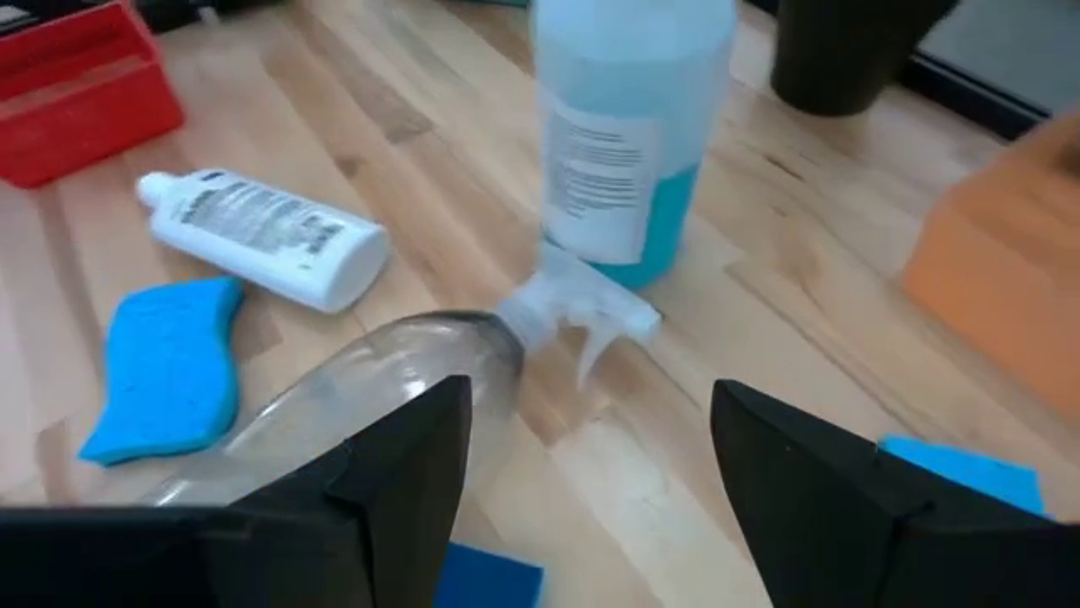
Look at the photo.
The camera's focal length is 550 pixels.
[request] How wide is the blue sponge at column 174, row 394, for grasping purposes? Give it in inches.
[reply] 3in
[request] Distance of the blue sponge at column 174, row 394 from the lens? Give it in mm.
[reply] 290mm
